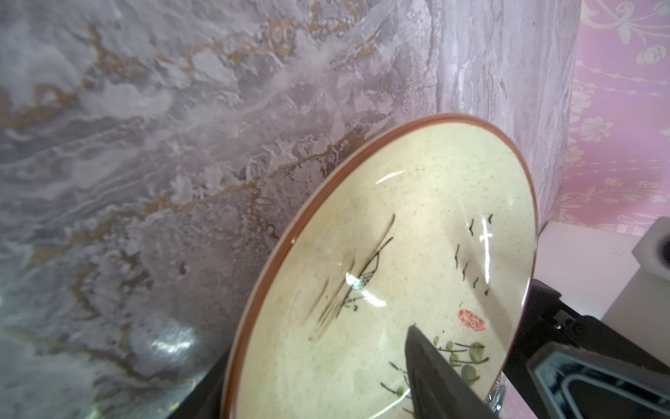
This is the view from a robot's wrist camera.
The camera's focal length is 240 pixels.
How far ahead along the tool axis is the cream plate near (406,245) from the TCP? Round it. around 4 centimetres
Is the cream plate higher or lower than the gripper's aim point in the wrist camera, and by what distance? Round it. up: 1 centimetre
With respect to the gripper, is the cream plate located on the left or on the right? right
